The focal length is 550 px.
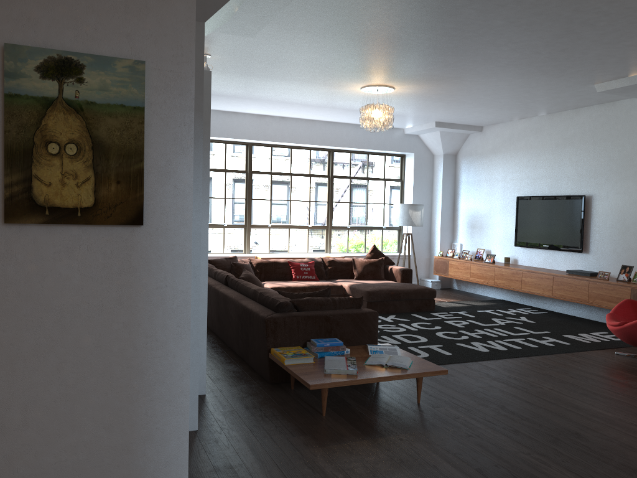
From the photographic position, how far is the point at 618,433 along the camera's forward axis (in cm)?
364

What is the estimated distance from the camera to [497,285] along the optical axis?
8.80 meters

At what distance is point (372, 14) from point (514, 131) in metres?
5.47

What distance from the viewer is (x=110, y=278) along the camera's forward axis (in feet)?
6.68

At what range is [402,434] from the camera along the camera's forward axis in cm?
353

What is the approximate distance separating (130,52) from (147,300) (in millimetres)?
921

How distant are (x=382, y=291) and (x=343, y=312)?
3009 mm

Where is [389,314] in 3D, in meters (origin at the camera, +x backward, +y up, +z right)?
(-7.64, -1.05, 0.98)

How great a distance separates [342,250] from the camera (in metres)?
10.4

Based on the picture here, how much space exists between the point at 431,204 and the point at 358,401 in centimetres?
710

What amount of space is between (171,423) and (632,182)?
22.9 feet

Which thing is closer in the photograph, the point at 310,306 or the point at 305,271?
the point at 310,306

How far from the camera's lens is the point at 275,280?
838cm

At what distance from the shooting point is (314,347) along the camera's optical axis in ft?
14.1

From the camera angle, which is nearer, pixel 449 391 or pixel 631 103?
pixel 449 391

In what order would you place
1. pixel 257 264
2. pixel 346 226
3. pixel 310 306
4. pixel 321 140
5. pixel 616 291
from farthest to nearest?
pixel 346 226 > pixel 321 140 > pixel 257 264 > pixel 616 291 > pixel 310 306

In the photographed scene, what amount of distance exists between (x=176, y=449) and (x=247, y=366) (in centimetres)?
278

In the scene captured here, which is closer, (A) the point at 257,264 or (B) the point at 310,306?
(B) the point at 310,306

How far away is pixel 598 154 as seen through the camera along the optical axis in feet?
25.0

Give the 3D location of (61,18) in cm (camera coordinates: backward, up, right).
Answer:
(-192, 77, -89)

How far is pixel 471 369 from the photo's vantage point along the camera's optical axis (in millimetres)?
5061

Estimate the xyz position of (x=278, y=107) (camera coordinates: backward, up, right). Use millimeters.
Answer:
(-8568, 2034, -623)

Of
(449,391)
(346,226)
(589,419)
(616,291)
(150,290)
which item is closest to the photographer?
(150,290)
